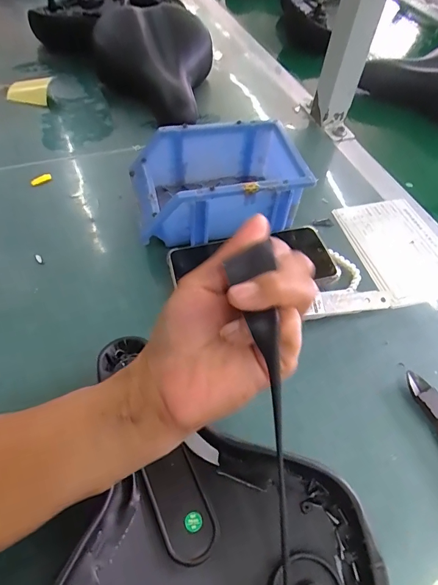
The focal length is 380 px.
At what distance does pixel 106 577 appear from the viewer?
0.202 meters

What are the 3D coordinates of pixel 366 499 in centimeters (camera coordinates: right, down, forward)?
(10.7, 15.0, 27.5)

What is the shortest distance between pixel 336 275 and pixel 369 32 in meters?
0.351

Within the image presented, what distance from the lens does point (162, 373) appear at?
20.2 centimetres

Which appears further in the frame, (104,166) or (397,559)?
(104,166)

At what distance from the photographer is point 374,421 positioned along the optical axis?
316mm

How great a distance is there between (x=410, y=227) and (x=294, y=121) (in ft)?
0.908

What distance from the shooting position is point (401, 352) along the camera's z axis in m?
0.359

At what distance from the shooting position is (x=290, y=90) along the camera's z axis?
2.137 ft

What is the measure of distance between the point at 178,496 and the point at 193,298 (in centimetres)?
12.2

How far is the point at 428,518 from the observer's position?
274 mm

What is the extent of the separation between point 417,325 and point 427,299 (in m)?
0.042

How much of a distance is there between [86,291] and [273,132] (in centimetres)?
28.5

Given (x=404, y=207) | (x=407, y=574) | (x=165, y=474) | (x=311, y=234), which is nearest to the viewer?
(x=165, y=474)

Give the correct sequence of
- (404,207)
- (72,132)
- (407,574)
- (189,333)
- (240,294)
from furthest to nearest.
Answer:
(72,132) → (404,207) → (407,574) → (189,333) → (240,294)

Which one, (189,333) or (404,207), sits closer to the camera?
(189,333)

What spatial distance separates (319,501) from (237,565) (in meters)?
0.059

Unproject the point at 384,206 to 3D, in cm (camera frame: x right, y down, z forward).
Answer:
(21.2, -11.0, 48.5)

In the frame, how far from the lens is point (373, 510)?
273 mm

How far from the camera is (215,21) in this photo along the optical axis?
2.785ft

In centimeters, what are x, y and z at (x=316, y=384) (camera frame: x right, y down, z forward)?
(8.5, 8.0, 33.2)

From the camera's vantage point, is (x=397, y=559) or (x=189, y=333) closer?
(x=189, y=333)

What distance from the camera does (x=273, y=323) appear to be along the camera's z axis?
0.181m
